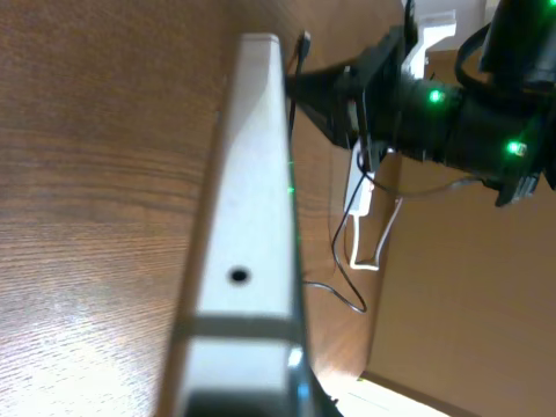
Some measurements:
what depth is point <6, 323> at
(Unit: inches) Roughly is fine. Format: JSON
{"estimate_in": 6}
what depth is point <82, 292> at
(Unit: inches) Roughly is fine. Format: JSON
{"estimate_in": 8}
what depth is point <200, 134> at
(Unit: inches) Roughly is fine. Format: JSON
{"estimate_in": 10}
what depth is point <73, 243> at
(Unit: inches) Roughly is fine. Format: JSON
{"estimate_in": 7}
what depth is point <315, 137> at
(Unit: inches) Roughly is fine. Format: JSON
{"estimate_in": 17}
